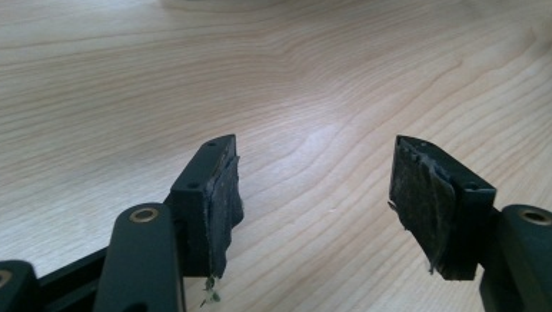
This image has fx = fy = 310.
### distance camera point 253,209
A. 189 millimeters B. 88 millimeters C. 129 millimeters D. 60 millimeters
C

### distance camera point 551,70
A. 744 millimeters B. 373 millimeters C. 527 millimeters D. 264 millimeters
D

### distance camera point 213,129
A. 275 millimeters B. 138 millimeters
B

### distance camera point 504,93
A. 114 millimeters B. 160 millimeters C. 225 millimeters
C

### distance camera point 185,78
A. 68 millimeters B. 15 millimeters C. 144 millimeters D. 32 millimeters
C

### distance camera point 50,2
A. 139 millimeters B. 832 millimeters C. 458 millimeters D. 252 millimeters
A

### In three-dimensional space, how far apart are point 50,2 and point 213,129?
A. 91 millimeters B. 43 millimeters
A

